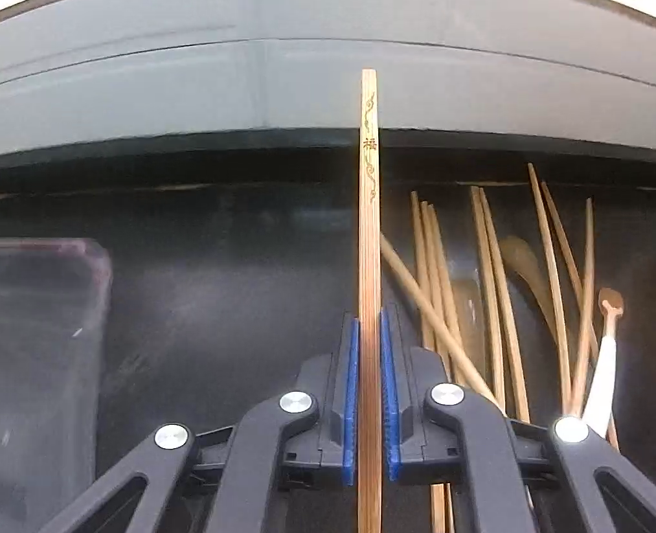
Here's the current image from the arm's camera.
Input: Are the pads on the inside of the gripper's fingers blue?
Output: Yes, the inner pads are blue.
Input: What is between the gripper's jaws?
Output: a wooden chopstick
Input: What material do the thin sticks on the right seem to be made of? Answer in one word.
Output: Wood
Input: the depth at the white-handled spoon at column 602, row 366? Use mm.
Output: About 228 millimeters
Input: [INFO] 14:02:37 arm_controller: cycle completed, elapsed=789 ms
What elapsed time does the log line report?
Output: The log line reports an elapsed time of 789 ms.
